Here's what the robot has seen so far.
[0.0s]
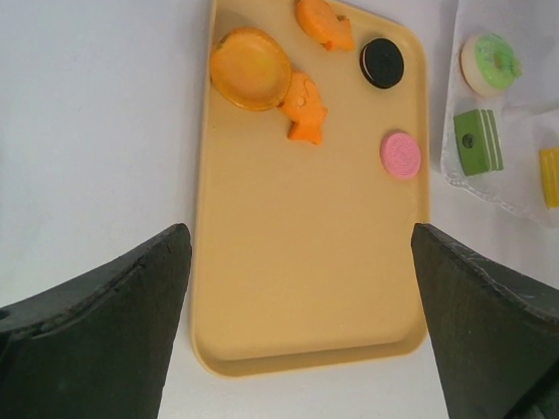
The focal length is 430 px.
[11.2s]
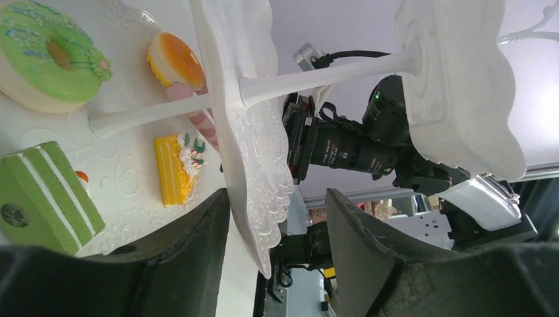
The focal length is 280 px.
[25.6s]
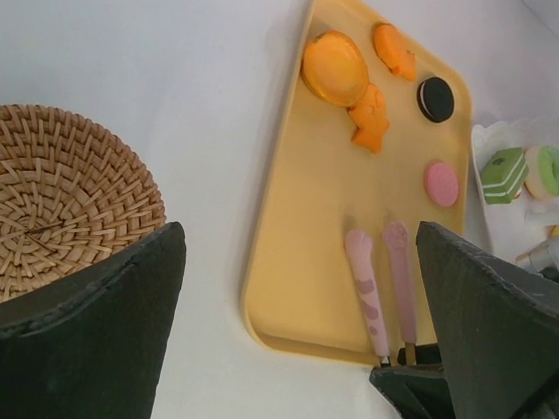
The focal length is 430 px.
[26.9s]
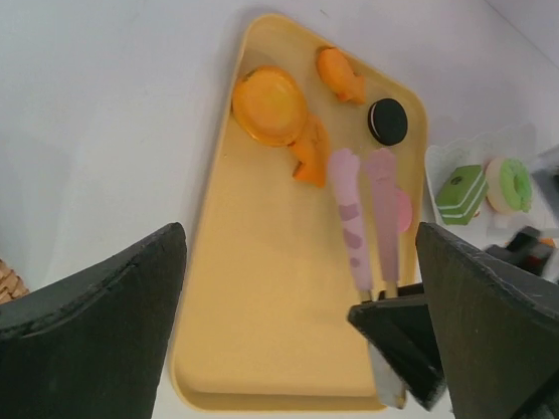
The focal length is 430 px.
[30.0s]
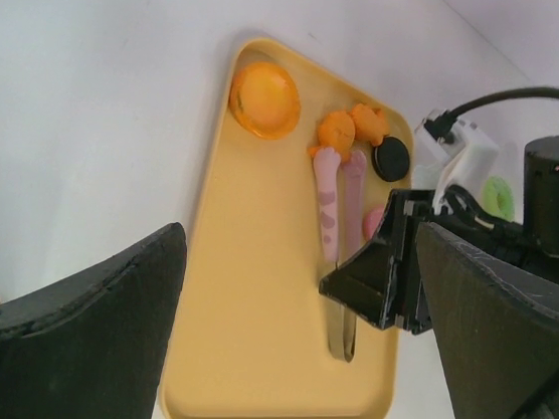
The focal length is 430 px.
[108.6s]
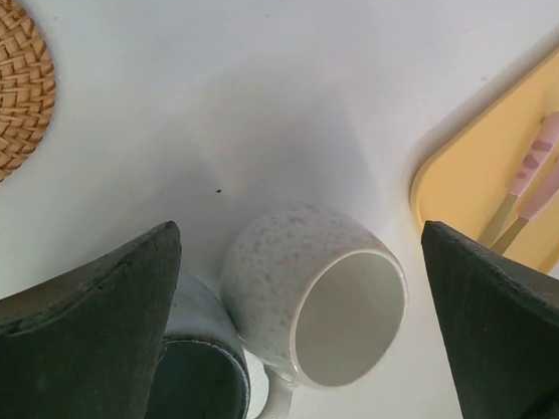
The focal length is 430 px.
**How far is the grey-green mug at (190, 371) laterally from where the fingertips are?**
left 4.6cm

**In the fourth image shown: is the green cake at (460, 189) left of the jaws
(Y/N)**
N

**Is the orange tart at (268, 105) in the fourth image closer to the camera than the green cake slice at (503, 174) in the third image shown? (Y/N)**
Y

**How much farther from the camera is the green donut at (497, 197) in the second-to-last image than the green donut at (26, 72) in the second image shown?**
36.3cm

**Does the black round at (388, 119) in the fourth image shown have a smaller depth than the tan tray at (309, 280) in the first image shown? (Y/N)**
N

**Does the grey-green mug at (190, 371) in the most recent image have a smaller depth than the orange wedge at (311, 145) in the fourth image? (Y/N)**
Y

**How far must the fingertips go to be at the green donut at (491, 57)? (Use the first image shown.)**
40.5cm

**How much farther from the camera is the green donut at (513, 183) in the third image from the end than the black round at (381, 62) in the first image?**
10.4cm

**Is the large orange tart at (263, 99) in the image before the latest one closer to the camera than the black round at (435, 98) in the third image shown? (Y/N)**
Y

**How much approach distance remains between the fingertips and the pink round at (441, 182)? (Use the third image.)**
19.3cm

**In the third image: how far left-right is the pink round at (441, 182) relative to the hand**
right 13.9cm

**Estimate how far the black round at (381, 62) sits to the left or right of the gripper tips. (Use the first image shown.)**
right 7.3cm

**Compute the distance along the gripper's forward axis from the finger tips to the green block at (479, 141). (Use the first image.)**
22.9cm

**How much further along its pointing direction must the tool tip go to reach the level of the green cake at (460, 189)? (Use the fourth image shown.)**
19.9cm

